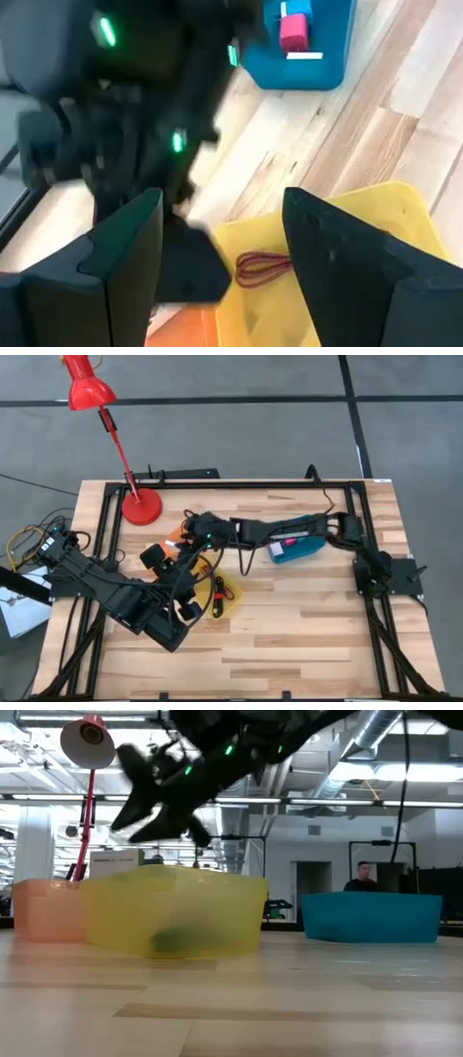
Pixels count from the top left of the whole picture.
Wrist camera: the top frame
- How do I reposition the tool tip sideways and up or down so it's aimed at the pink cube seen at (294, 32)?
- right by 12.0 cm; up by 1.7 cm
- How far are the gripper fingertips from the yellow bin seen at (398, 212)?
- ~31.7 cm
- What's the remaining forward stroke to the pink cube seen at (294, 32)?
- ~41.1 cm
